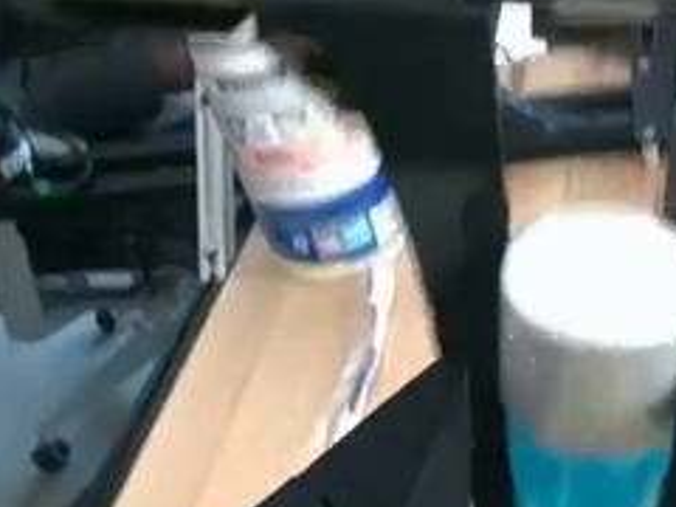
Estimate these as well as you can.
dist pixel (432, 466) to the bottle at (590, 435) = 34 mm
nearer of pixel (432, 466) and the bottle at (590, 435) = pixel (432, 466)
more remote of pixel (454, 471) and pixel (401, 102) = pixel (401, 102)
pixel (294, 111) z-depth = 561 mm
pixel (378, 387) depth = 545 mm
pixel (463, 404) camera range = 93 mm
